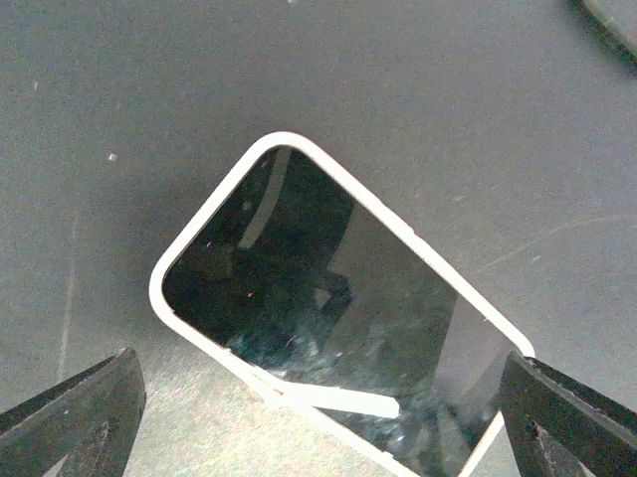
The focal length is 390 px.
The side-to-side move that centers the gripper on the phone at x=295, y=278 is 1.0 cm to the left.
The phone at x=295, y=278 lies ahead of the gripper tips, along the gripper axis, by 4.9 cm.
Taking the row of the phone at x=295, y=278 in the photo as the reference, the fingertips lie below it.
